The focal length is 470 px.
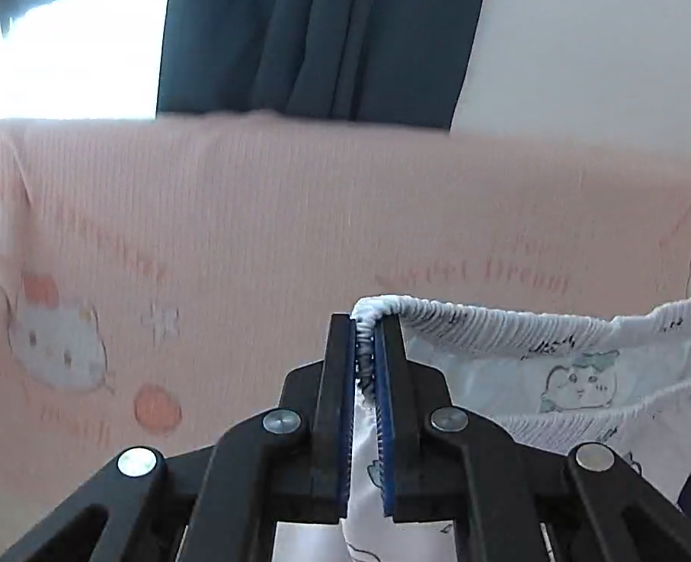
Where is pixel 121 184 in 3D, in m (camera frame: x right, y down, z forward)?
(-0.261, -0.104, 0.492)

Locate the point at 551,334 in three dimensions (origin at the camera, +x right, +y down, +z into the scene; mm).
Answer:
(71, 20, 151)

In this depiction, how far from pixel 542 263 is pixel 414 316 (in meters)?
0.567

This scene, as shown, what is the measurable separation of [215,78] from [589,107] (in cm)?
60.5

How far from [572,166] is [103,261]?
64.0 centimetres

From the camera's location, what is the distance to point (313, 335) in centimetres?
58.6

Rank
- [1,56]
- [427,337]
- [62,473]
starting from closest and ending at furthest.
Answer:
[427,337], [62,473], [1,56]

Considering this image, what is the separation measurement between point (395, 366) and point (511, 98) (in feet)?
2.260

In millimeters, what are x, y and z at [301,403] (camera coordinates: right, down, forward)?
(-9, 26, 95)

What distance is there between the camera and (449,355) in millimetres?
146

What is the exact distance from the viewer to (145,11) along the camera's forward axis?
1.878 feet

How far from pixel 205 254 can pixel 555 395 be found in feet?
1.477

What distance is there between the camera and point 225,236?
0.533 meters

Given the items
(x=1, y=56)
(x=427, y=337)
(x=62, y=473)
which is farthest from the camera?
(x=1, y=56)

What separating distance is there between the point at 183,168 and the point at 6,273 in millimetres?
256

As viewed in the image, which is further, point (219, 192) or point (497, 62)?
point (497, 62)

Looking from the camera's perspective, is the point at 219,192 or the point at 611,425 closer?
the point at 611,425

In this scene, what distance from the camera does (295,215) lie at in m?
0.539

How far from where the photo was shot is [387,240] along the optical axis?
568 mm

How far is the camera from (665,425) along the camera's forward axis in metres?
0.166

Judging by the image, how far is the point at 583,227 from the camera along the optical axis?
0.636m

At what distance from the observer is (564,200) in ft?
2.012
